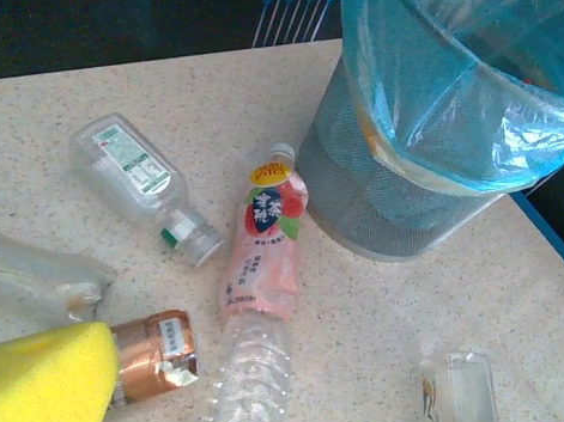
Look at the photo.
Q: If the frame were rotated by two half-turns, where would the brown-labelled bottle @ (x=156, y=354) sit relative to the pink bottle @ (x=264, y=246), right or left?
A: Left.
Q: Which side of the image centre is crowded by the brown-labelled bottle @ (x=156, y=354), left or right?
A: Left.
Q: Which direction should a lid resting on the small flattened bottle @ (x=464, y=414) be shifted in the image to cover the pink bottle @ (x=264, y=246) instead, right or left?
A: Left.
